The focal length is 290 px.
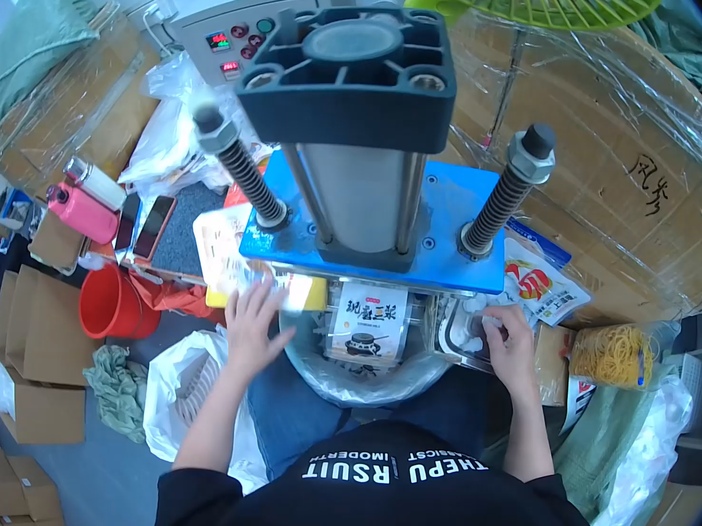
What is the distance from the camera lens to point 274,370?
525 mm

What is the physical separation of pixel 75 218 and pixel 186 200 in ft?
1.005

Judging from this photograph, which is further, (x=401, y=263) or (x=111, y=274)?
(x=111, y=274)

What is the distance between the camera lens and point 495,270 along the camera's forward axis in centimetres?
22.4

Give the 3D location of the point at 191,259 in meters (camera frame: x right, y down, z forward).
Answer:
(-0.314, -0.007, 0.516)

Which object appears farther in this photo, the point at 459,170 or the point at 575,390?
the point at 575,390

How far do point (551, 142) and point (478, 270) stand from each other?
0.133m

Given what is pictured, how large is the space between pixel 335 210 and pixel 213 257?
0.351 metres

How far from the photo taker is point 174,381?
0.703 meters

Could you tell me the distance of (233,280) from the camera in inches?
17.93

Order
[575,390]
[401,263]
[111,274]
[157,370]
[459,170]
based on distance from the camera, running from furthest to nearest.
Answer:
1. [111,274]
2. [157,370]
3. [575,390]
4. [459,170]
5. [401,263]

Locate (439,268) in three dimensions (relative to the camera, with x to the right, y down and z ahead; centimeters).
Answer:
(7.1, 0.5, 22.7)

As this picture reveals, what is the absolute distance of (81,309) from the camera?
3.023 feet

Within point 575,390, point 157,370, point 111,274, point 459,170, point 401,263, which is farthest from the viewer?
point 111,274

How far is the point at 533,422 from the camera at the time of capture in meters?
0.287

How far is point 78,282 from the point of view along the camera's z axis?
0.982 meters

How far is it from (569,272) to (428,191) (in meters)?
0.221

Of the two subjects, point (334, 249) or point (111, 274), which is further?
point (111, 274)

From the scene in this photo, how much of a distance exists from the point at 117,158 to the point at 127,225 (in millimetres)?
219

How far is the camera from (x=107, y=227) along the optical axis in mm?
551

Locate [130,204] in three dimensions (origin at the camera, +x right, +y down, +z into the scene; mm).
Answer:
(-568, -155, 589)

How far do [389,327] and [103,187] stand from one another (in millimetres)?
734

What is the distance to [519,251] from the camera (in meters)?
0.326
